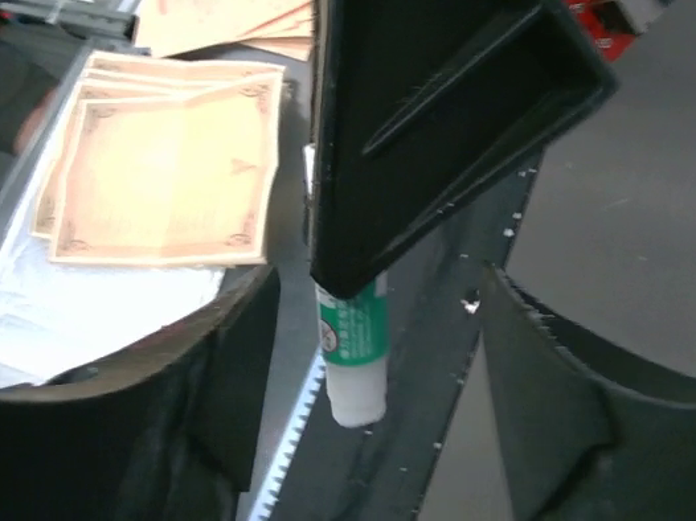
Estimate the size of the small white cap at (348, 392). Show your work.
Real size ≈ 1.6 cm
Endpoints: (327, 392), (385, 392)
Size in pixels = 385 - 327 = 58 px
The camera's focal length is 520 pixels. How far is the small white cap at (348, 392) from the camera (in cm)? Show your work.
Depth = focal length × real size / size in pixels = 520 × 1.6 / 58 = 14.3 cm
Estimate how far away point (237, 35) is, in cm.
57.7
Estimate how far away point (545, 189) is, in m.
0.458
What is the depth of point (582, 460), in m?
0.074
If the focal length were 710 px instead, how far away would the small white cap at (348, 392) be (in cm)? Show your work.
Depth = focal length × real size / size in pixels = 710 × 1.6 / 58 = 19.6 cm
